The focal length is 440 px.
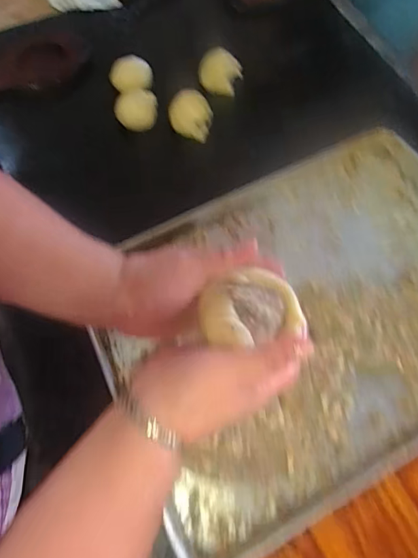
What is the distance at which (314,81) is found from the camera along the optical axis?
942 mm

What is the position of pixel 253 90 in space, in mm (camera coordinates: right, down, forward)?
(102, -435, 949)

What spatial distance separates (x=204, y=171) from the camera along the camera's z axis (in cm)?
97.4

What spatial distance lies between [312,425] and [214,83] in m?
0.583

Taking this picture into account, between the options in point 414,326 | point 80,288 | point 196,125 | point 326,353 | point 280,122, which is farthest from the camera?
point 280,122

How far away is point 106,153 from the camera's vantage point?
87.4cm

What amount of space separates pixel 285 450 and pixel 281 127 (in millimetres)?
685

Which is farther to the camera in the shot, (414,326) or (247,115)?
(247,115)

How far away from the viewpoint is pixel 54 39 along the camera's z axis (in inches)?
31.26

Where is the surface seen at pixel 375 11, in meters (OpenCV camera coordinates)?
(0.409, -0.663, 1.020)

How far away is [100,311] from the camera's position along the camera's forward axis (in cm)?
36.0

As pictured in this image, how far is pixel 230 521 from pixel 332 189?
511 mm

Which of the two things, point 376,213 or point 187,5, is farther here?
point 187,5

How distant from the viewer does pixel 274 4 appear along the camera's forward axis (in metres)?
0.887

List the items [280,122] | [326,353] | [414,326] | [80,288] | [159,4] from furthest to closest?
[280,122], [159,4], [414,326], [326,353], [80,288]

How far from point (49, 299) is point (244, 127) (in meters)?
0.765

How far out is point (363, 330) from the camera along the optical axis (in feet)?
2.112

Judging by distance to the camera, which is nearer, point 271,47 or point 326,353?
point 326,353

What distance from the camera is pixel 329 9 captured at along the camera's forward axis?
0.888 m

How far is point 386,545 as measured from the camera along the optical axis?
0.589m

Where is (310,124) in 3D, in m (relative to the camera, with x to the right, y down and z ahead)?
(0.228, -0.360, 0.979)

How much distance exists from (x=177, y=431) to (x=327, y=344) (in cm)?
31.3

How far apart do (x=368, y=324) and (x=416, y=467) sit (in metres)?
0.166
